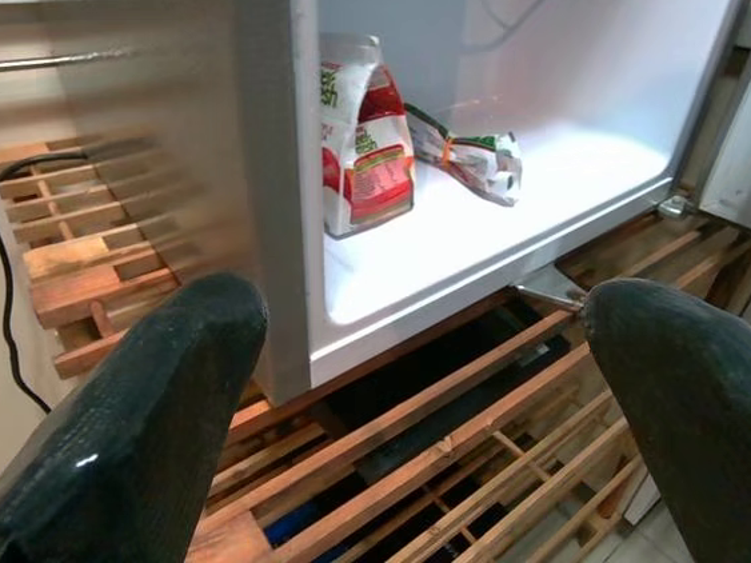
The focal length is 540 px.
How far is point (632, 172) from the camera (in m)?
0.464
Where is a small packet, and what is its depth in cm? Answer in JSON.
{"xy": [367, 146], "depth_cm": 34.4}
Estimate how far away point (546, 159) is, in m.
0.477
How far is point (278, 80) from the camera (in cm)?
19.5
